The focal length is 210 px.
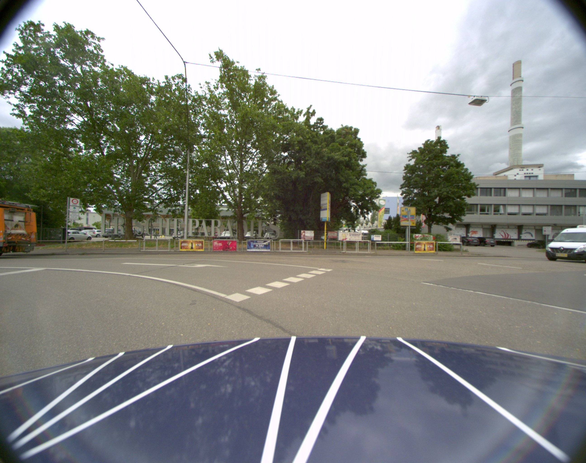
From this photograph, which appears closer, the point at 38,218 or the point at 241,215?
the point at 38,218

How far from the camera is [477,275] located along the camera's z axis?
8.19 meters

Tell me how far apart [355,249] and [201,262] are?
13.5m

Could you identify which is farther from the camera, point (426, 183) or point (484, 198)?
point (484, 198)

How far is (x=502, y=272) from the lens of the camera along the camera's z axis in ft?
29.6

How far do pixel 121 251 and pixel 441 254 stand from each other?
2614 cm

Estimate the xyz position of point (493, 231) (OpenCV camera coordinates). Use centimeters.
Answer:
(4012, -49, 4136)

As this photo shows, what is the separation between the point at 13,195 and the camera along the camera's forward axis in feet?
71.4

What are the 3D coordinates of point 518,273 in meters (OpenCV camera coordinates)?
(9.58, 1.70, 8.81)

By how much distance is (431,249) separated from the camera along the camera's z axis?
1584cm

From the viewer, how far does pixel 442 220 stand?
22.2 m

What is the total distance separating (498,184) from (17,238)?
61855 mm

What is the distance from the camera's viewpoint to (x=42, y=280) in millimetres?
6631

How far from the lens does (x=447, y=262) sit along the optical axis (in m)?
12.2

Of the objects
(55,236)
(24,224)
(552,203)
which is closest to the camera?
(24,224)

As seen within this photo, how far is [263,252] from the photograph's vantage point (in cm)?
1640

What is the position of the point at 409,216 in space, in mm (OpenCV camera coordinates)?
(10714, -1658, 19145)

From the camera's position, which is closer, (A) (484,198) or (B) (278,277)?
(B) (278,277)

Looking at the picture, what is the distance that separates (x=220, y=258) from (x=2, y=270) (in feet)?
27.5

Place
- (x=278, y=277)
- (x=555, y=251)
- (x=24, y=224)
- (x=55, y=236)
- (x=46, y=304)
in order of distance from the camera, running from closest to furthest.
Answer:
(x=46, y=304) < (x=278, y=277) < (x=24, y=224) < (x=555, y=251) < (x=55, y=236)

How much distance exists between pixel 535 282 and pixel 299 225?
15.9 m

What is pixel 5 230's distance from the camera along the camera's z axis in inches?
459

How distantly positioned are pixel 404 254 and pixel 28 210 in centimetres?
2630
